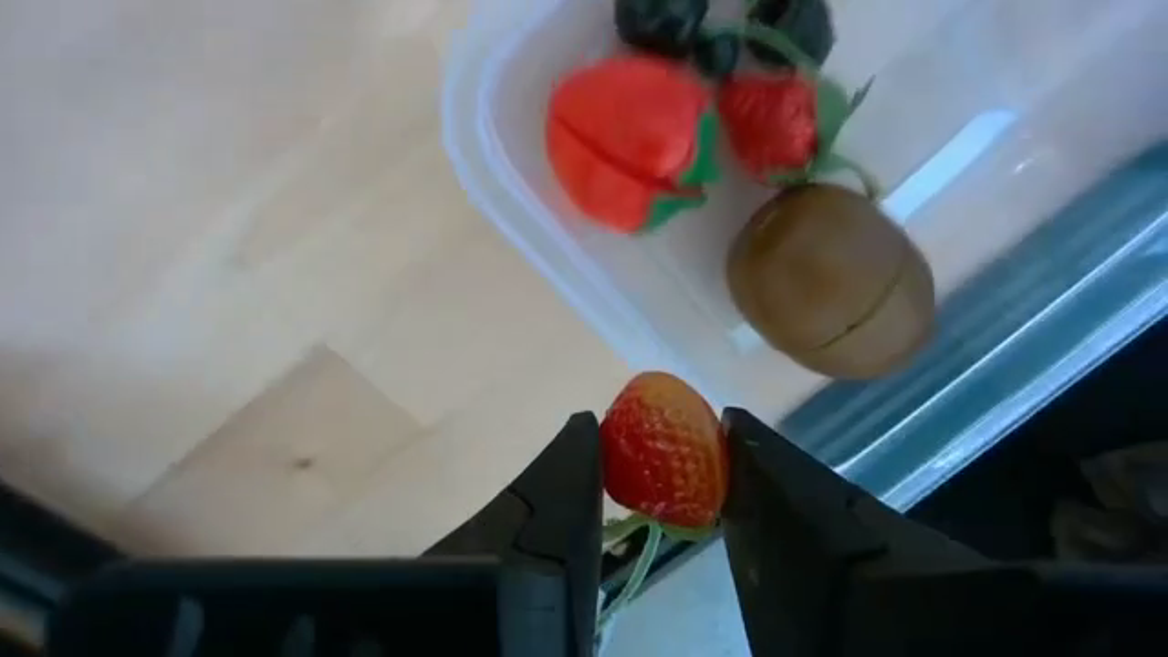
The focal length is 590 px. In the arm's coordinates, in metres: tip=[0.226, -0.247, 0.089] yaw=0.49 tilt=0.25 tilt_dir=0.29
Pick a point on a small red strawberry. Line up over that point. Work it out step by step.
Small red strawberry: at (661, 448)
Going straight down, the gripper lands at: (547, 281)
Error right in the picture ≈ -0.004 m
Error up in the picture ≈ 0.010 m (measured in the arm's xy plane; from this camera angle, the point appears below the landing spot)
Picture right, in the arm's axes = (cos(yaw), sin(yaw)) = (cos(0.49), sin(0.49)) = (0.882, 0.471)
Picture up, in the arm's axes = (-sin(yaw), cos(yaw)) = (-0.471, 0.882)
Move = error right × picture right + error up × picture up = -0.004 × (0.882, 0.471) + 0.010 × (-0.471, 0.882) = (-0.008, 0.007) m
Goal = tip + move = (0.226, -0.247) + (-0.008, 0.007) = (0.218, -0.240) m
Distance to move = √((-0.008)² + 0.007²) = 0.011 m
Already lined up (within 0.02 m)? 0.011 < 0.02, so yes
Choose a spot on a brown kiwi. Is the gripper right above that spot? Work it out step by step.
Brown kiwi: at (831, 276)
Going straight down, the gripper lands at: (547, 281)
Error right in the picture ≈ 0.073 m
Error up in the picture ≈ 0.011 m
Picture right, in the arm's axes = (cos(yaw), sin(yaw)) = (cos(0.49), sin(0.49)) = (0.882, 0.471)
Picture up, in the arm's axes = (-sin(yaw), cos(yaw)) = (-0.471, 0.882)
Move = error right × picture right + error up × picture up = 0.073 × (0.882, 0.471) + 0.011 × (-0.471, 0.882) = (0.059, 0.044) m
Goal = tip + move = (0.226, -0.247) + (0.059, 0.044) = (0.285, -0.203) m
Distance to move = √(0.059² + 0.044²) = 0.074 m
Lined up (within 0.02 m)? 0.074 ≥ 0.02, so no
